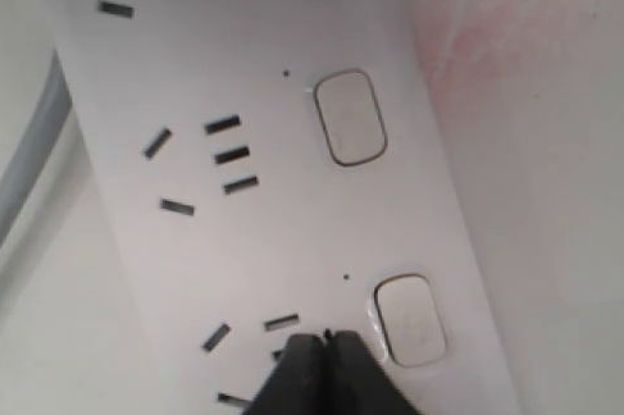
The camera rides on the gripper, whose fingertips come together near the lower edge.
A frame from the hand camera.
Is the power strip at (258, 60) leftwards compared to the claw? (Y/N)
Y
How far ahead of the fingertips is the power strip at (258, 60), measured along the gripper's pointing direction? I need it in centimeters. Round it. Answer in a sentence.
For the fingertips to be even with the power strip at (258, 60), the arm must advance 2 centimeters.
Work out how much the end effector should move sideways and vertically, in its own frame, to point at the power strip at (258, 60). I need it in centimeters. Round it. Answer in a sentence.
The sideways and vertical offset from the gripper's axis to the power strip at (258, 60) is 1 centimeter left and 6 centimeters up.
